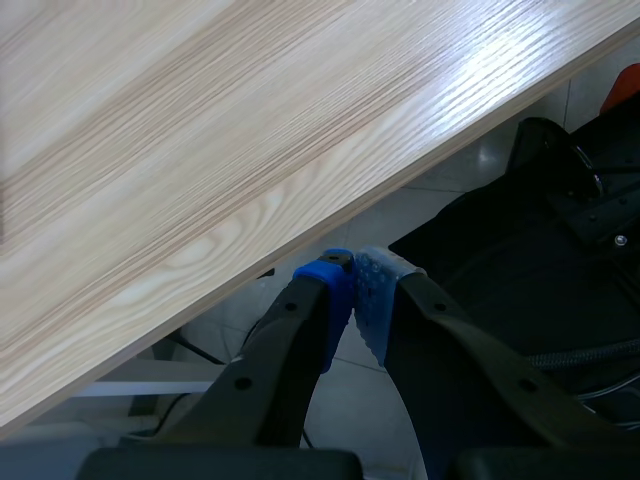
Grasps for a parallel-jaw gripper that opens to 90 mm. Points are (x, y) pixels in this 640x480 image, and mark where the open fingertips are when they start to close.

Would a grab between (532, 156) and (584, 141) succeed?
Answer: Yes

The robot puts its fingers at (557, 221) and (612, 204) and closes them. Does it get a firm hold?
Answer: No

